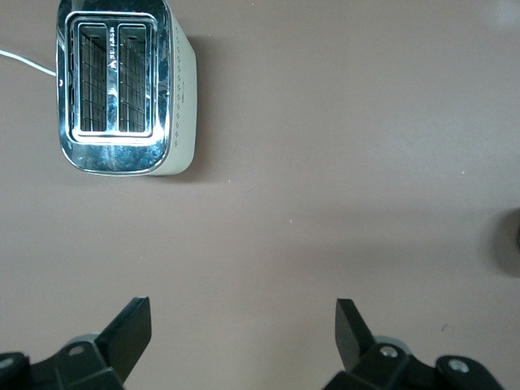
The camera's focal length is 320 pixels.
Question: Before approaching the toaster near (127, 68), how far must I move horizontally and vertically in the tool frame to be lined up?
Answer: Move 0.180 m to the left and 0.219 m up.

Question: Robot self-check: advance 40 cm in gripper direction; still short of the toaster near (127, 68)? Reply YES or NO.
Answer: NO

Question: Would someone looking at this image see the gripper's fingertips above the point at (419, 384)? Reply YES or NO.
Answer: YES.

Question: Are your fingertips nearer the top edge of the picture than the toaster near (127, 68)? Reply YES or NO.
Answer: NO.

